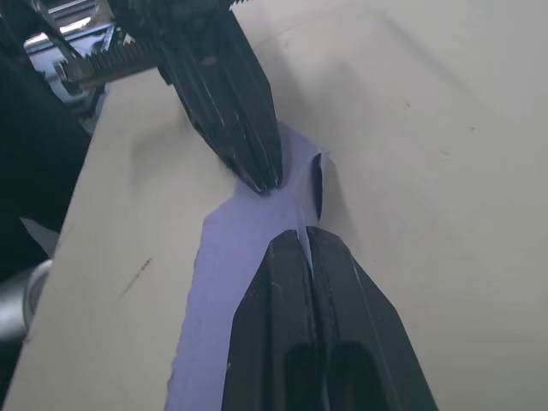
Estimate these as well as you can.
The range from the camera to the spot at pixel [132, 276] is five inches.
Of the spot at pixel [359, 313] and the spot at pixel [374, 100], the more distant from the viewpoint is the spot at pixel [374, 100].
Measured point to point, the spot at pixel [271, 126] and the spot at pixel [359, 313] are three inches apart.
